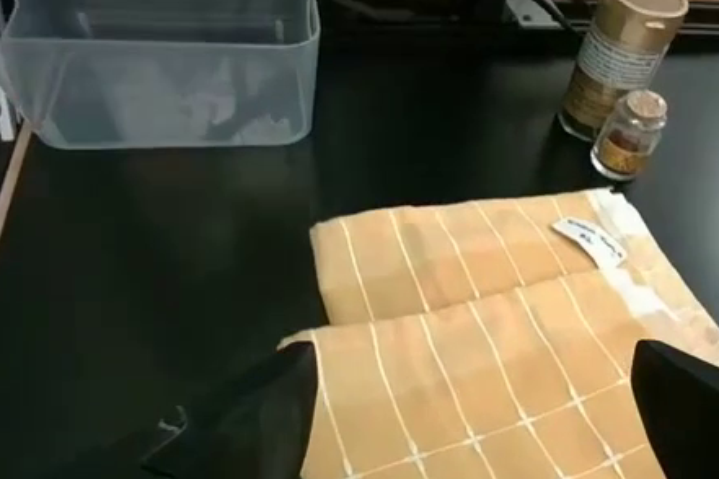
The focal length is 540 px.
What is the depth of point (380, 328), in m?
0.277
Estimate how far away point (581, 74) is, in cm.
40.4
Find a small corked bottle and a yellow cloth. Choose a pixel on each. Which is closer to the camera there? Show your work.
Small corked bottle: at (630, 134), depth ≈ 38.5 cm
Yellow cloth: at (478, 439), depth ≈ 25.4 cm
Comparison: 25.4 < 38.5
Closer to the camera: yellow cloth
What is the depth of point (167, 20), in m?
0.418
